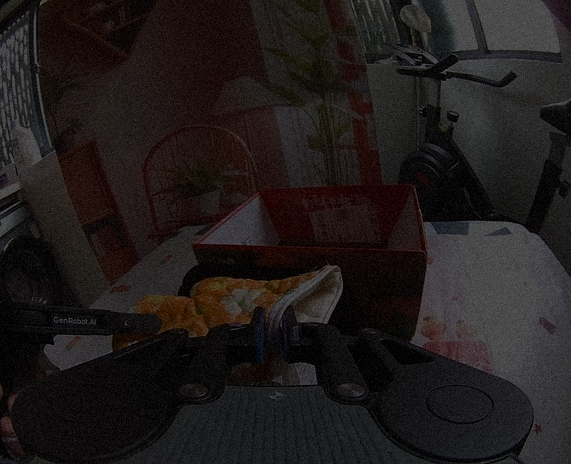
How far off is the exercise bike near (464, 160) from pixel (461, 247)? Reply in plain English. The exercise bike near (464, 160) lies at a distance from pixel (461, 247) of about 614 mm.
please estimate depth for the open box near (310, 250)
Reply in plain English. The distance between the lens and the open box near (310, 250) is 293 mm.
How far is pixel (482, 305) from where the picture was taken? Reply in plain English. Pixel (482, 305) has a depth from the camera of 299 mm.
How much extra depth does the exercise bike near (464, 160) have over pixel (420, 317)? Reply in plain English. The offset in depth of the exercise bike near (464, 160) relative to pixel (420, 317) is 470 mm.
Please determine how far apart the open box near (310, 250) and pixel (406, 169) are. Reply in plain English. The distance separating the open box near (310, 250) and pixel (406, 169) is roughly 1150 mm.
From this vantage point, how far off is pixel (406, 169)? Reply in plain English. Seen from the camera, pixel (406, 169) lies at a depth of 1172 mm.
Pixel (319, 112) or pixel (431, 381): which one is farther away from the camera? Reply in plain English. Between pixel (319, 112) and pixel (431, 381), the one lying at greater depth is pixel (319, 112).
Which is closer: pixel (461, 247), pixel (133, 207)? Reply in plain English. In the comparison between pixel (461, 247) and pixel (133, 207), the closer to the camera is pixel (461, 247).
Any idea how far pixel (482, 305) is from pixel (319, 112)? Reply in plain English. The Euclidean distance from pixel (482, 305) to pixel (319, 112) measures 832 mm.
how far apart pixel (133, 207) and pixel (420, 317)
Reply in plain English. Taking depth into account, pixel (133, 207) and pixel (420, 317) are 979 mm apart.
